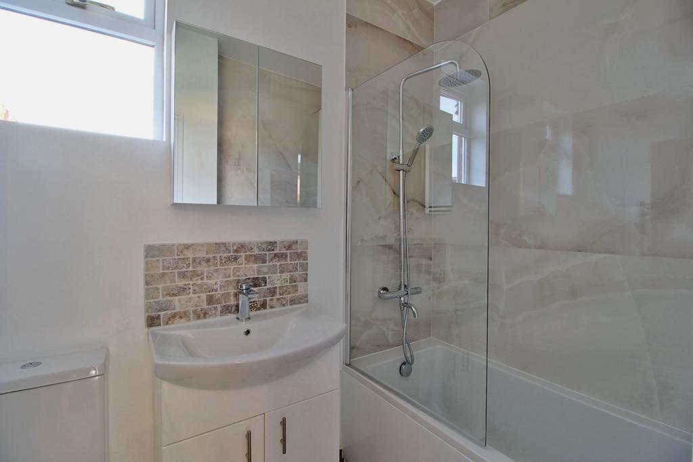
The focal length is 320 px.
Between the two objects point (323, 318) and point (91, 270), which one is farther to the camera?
point (323, 318)

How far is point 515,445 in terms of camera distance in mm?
1327

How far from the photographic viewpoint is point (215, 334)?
1.19 m

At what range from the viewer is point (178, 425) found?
906 millimetres

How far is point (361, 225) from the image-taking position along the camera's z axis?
5.46 feet

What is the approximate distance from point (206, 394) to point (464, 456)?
86cm

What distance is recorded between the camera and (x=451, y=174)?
1.55 meters

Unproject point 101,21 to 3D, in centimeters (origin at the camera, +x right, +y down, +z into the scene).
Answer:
(-88, -75, 114)

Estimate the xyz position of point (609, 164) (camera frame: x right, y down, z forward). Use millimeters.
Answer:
(1093, -276, 1331)

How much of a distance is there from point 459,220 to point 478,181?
0.68 feet

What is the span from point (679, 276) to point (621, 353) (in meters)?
0.37

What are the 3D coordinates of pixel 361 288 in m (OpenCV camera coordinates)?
(0.08, 0.30, 1.69)

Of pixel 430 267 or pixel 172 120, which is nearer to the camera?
pixel 172 120

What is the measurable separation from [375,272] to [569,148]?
3.50ft

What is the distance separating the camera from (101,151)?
1087 mm

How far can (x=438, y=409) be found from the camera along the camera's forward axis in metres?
1.27

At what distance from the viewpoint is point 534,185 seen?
156cm

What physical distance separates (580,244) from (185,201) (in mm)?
1657

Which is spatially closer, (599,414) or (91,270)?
(91,270)

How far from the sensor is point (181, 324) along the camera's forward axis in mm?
1213

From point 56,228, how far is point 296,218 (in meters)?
0.84
